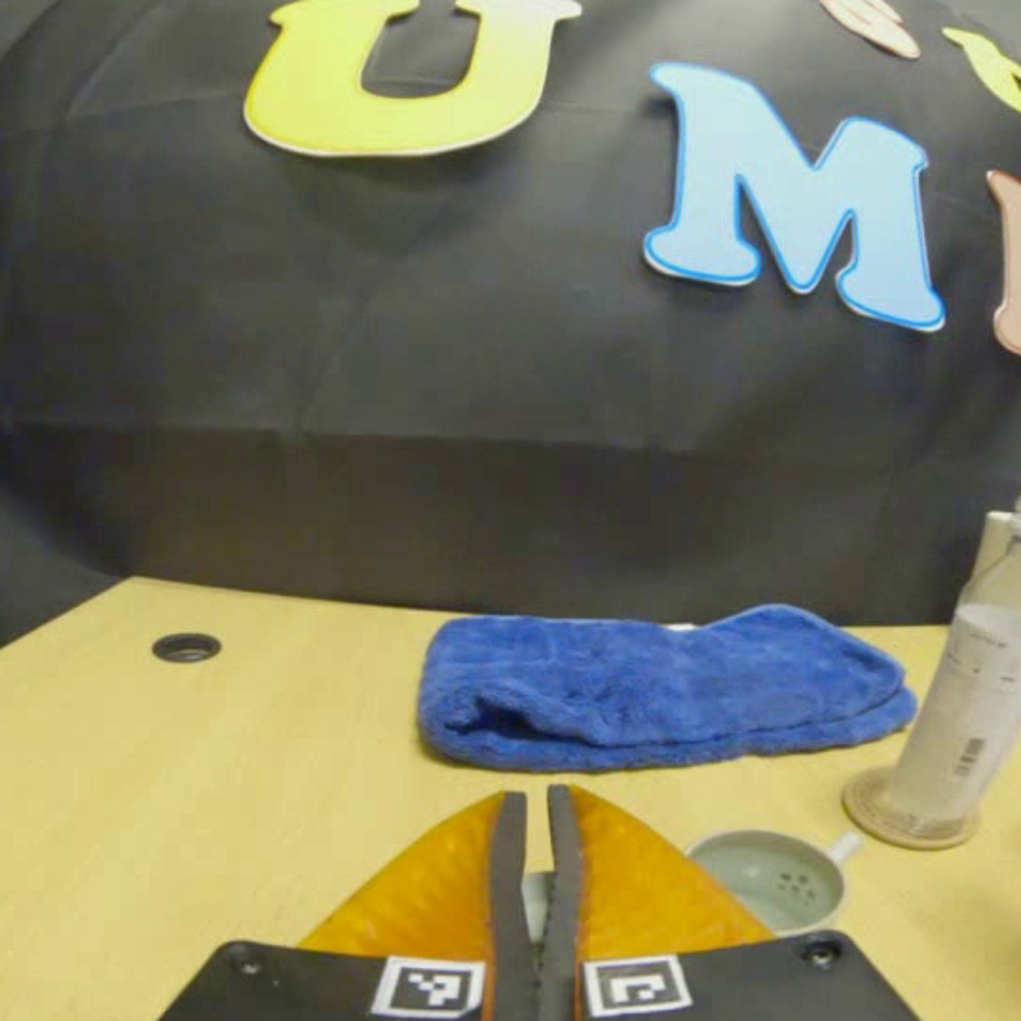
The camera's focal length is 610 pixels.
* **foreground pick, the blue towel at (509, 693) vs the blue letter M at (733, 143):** The blue towel.
